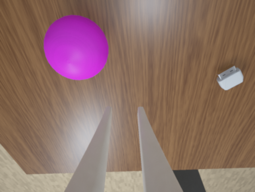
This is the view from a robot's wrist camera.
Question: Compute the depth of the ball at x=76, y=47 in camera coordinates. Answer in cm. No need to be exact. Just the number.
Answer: 12

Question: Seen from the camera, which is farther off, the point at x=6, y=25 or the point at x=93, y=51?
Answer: point at x=6, y=25

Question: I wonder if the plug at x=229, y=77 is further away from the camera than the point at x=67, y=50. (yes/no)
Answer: yes

